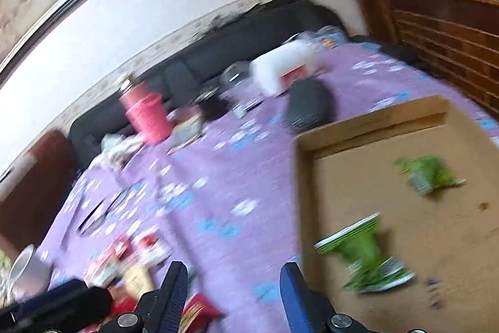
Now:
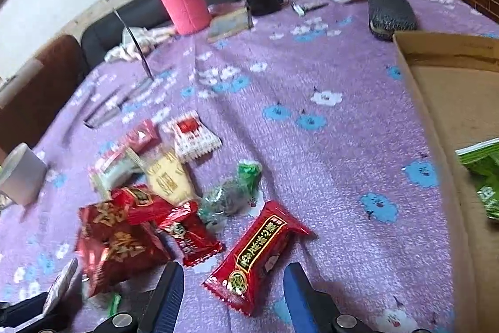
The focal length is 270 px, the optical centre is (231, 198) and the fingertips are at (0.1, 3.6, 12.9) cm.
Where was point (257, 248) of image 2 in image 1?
[186, 324]
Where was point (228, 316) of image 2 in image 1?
out of view
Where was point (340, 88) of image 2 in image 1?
[256, 196]
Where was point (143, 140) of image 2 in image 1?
[121, 250]
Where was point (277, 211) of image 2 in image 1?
[201, 300]
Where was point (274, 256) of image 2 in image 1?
[198, 329]
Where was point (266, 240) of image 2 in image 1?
[191, 319]
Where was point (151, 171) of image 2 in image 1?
[127, 275]
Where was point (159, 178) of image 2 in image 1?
[132, 280]
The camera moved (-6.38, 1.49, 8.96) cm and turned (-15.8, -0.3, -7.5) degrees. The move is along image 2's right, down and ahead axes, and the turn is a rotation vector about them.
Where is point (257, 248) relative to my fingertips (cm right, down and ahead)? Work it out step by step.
In image 1: (186, 324)
Lens distortion: too large to triangulate
Depth by eye: about 14.5 cm
Right of the camera = (x - centre x) * depth / focal length = (257 - 231) * 14.5 / 270 = 1.4 cm
Down from the camera = (y - centre y) * depth / focal length = (248 - 198) * 14.5 / 270 = 2.7 cm
From the fingertips = (right, down, depth) - fingertips = (1.4, 2.7, 14.5) - (0.1, 3.6, 12.9) = (1.3, -0.9, 1.6) cm
If I closed now, would that point be between the fingertips? no
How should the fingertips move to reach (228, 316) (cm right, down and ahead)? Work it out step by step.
In image 1: out of view, so can't triangulate
Depth by eye: about 14.6 cm
Right of the camera: about -0.2 cm
Down from the camera: about 6.8 cm
From the fingertips = (right, down, depth) - fingertips = (-0.2, 6.8, 14.6) - (0.1, 3.6, 12.9) = (-0.3, 3.2, 1.7) cm
If I closed now, would that point be between the fingertips? no
